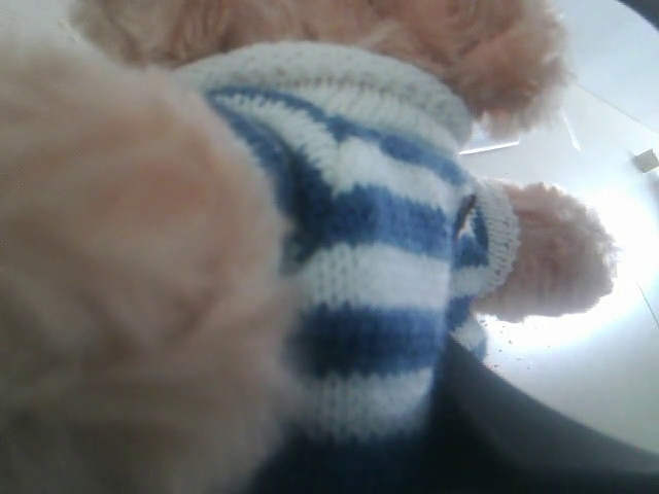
How far apart are pixel (625, 109) and pixel (602, 100) in real space, point to point? Measure in cm.
15.9cm

Would you say pixel (498, 144) sits under 29cm away from the camera? True or false?
false

Please tell me the depth of pixel (648, 203) as seen from the camera. Measure in cm.
110.7cm

Checking: how far is pixel (602, 100) from my camera right now? Measure in cm.
128.2cm

Is pixel (645, 306) farther from the camera than pixel (631, 127)? True or false?
false

closer one? pixel (625, 109) / pixel (538, 368)
pixel (538, 368)

Please estimate how far pixel (538, 368) lies from pixel (648, 203). Measure in cm.
76.7cm

